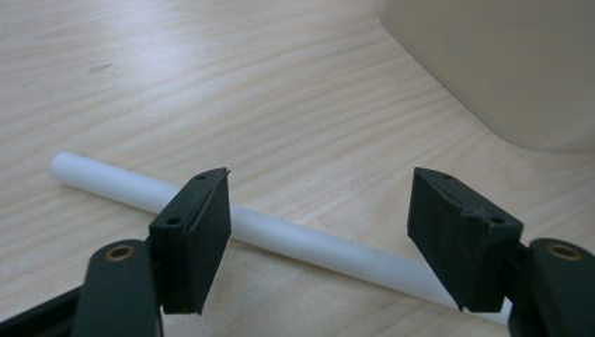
Estimate the distance between the camera and the point at (446, 13). -> Around 15.5 centimetres
Is the point at (118, 270) in front of the point at (271, 181), as seen from the camera? (yes/no) -> Yes
distance camera the point at (501, 198) -> Around 13.9 centimetres
I want the one farther from the camera, the point at (157, 142) or the point at (309, 232). -> The point at (157, 142)
How distant is the point at (271, 181) from the point at (501, 198)? -> Around 10.6 centimetres
how far away is the point at (455, 278) from the camera in this shot -> Around 7.7 centimetres
